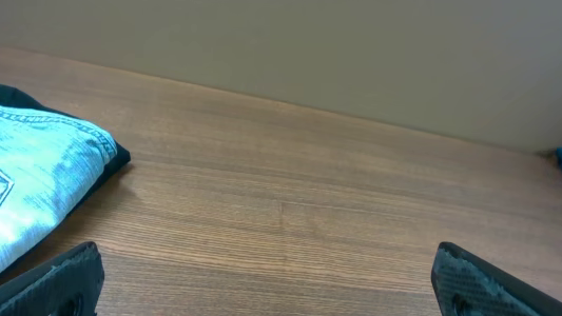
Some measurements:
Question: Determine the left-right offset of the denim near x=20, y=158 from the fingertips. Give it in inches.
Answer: 8.0 inches left

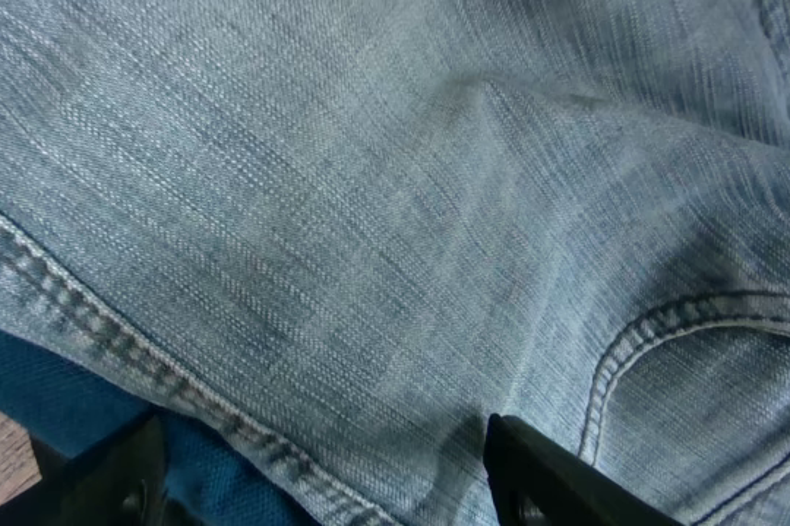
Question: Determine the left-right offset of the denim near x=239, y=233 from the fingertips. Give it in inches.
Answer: 0.7 inches left

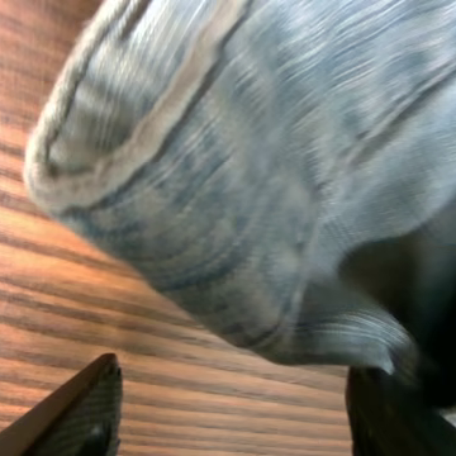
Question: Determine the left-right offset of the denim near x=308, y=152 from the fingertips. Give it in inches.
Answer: 0.6 inches right

